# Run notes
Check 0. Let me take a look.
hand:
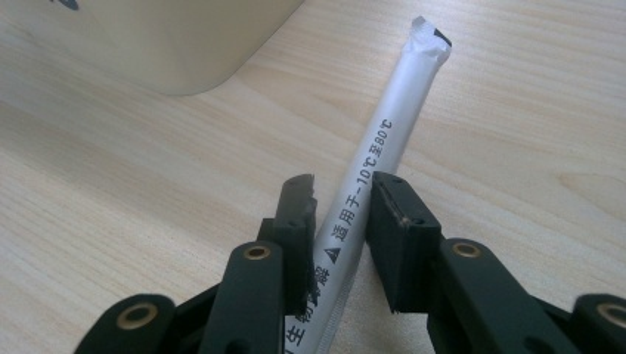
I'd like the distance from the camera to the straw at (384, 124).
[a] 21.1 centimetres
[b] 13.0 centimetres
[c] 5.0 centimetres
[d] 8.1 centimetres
b

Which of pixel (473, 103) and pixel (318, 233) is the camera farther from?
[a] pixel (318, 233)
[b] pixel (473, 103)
b

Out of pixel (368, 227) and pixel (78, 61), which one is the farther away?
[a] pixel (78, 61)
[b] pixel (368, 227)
a

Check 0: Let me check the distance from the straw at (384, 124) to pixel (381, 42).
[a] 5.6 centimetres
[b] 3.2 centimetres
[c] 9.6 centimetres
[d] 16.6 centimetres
a

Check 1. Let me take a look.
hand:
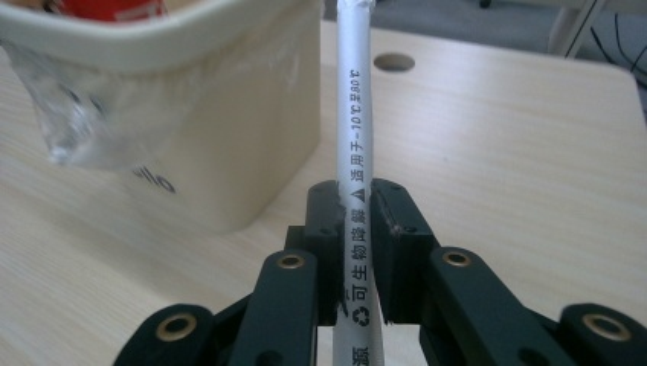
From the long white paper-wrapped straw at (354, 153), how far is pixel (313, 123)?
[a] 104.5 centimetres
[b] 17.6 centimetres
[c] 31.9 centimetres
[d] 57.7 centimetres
b

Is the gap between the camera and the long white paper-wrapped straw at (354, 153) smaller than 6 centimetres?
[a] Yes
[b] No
b

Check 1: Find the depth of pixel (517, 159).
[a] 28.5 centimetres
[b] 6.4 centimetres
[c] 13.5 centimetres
a

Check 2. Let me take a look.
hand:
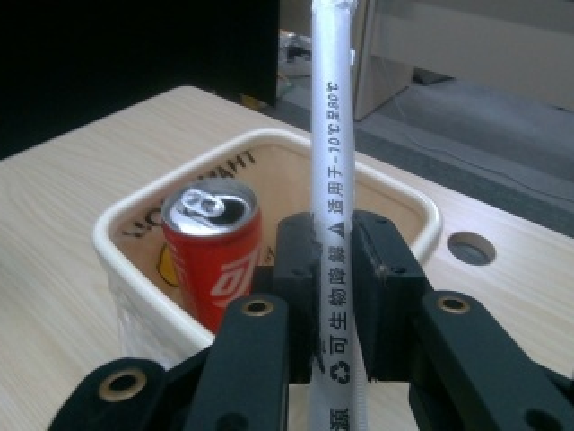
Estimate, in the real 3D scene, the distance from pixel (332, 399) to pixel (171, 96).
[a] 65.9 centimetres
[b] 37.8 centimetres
a

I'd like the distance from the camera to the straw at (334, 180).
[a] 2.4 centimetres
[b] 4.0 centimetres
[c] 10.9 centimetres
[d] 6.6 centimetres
c

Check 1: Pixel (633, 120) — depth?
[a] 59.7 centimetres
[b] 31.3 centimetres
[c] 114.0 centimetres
b

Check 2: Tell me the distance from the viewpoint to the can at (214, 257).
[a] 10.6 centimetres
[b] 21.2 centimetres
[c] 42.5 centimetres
b

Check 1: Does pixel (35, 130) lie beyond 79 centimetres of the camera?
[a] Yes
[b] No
b

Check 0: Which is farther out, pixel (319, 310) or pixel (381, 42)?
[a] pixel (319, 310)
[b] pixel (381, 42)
b

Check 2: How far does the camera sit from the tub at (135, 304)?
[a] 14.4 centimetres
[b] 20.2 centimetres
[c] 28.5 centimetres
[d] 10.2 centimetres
b

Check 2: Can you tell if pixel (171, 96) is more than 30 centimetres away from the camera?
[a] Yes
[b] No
a

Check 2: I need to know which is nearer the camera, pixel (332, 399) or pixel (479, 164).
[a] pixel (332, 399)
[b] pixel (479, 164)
a

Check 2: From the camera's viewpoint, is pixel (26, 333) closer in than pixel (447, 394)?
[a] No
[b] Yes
a

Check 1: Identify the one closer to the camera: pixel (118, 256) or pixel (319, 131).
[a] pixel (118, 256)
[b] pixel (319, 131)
a

